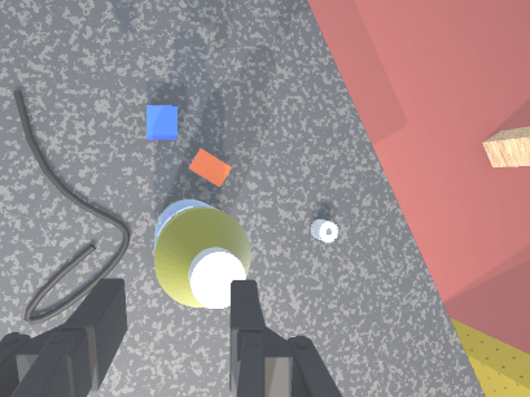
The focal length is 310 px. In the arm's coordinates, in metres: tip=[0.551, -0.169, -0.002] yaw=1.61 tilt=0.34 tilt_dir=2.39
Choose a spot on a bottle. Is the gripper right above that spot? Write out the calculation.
Bottle: pixel (209, 264)
Where the gripper would land: (171, 268)
Error right in the picture ≈ 0.017 m
Error up in the picture ≈ 0.010 m
Picture right, in the arm's axes = (cos(yaw), sin(yaw)) = (cos(1.61), sin(1.61)) = (-0.039, 0.999)
Picture up, in the arm's axes = (-sin(yaw), cos(yaw)) = (-0.999, -0.039)
Move = error right * picture right + error up * picture up = 0.017 * (-0.039, 0.999) + 0.010 * (-0.999, -0.039) = (-0.011, 0.017) m
New position = tip + move = (0.551, -0.169) + (-0.011, 0.017) = (0.540, -0.152) m
Length of the move = sqrt((-0.011)^2 + 0.017^2) = 0.02025 m
Lined up (within 0.02 m)? 0.02025 >= 0.02, so no
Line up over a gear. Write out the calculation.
Gear: pixel (324, 230)
Where the gripper would land: (171, 268)
Error right in the picture ≈ 0.172 m
Error up in the picture ≈ 0.001 m
Picture right, in the arm's axes = (cos(yaw), sin(yaw)) = (cos(1.61), sin(1.61)) = (-0.039, 0.999)
Picture up, in the arm's axes = (-sin(yaw), cos(yaw)) = (-0.999, -0.039)
Move = error right * picture right + error up * picture up = 0.172 * (-0.039, 0.999) + 0.001 * (-0.999, -0.039) = (-0.008, 0.172) m
New position = tip + move = (0.551, -0.169) + (-0.008, 0.172) = (0.543, 0.003) m
Length of the move = sqrt((-0.008)^2 + 0.172^2) = 0.172 m
Lined up before the move (within 0.02 m)? 0.172 >= 0.02, so no
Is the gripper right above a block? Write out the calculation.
Block: pixel (209, 168)
Where the gripper would land: (171, 268)
Error right in the picture ≈ 0.043 m
Error up in the picture ≈ 0.068 m
Picture right, in the arm's axes = (cos(yaw), sin(yaw)) = (cos(1.61), sin(1.61)) = (-0.039, 0.999)
Picture up, in the arm's axes = (-sin(yaw), cos(yaw)) = (-0.999, -0.039)
Move = error right * picture right + error up * picture up = 0.043 * (-0.039, 0.999) + 0.068 * (-0.999, -0.039) = (-0.070, 0.040) m
New position = tip + move = (0.551, -0.169) + (-0.070, 0.040) = (0.481, -0.129) m
Length of the move = sqrt((-0.070)^2 + 0.040^2) = 0.081 m
Lined up (within 0.02 m)? 0.081 >= 0.02, so no
